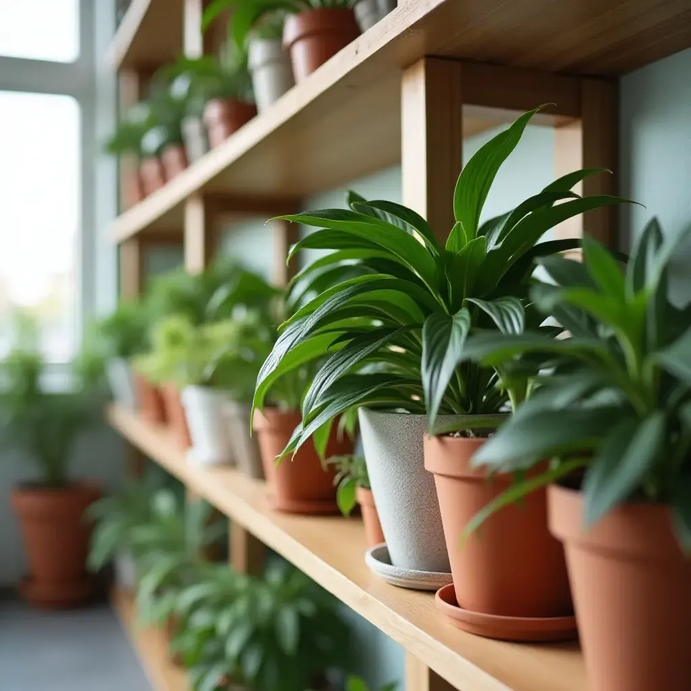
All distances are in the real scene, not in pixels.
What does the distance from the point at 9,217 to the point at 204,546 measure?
6.29ft

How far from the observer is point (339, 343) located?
86cm

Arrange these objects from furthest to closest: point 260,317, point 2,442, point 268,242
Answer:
point 2,442
point 268,242
point 260,317

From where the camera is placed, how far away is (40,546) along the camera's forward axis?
3.24 metres

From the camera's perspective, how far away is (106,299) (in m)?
3.60

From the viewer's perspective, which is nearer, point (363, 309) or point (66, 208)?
point (363, 309)

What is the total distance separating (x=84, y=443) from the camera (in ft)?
11.5

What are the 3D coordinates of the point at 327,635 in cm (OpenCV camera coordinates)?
(-4, 60, 180)

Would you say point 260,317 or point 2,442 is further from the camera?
point 2,442

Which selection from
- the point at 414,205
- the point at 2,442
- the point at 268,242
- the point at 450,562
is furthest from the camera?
the point at 2,442

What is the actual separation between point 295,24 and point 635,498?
1.04 metres

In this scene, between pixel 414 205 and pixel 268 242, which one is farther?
pixel 268 242

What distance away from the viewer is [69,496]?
3215 millimetres

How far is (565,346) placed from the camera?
0.53m

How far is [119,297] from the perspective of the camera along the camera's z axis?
3510mm

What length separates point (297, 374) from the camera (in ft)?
4.25

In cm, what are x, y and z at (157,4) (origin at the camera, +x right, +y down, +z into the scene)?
(-55, -100, 254)

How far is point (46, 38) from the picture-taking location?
3580 millimetres

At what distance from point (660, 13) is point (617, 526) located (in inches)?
23.1

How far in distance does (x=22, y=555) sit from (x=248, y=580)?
1.97 m

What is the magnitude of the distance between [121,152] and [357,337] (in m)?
2.24

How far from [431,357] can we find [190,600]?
1.40 m

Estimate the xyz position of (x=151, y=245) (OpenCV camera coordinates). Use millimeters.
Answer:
(-708, -363, 3154)
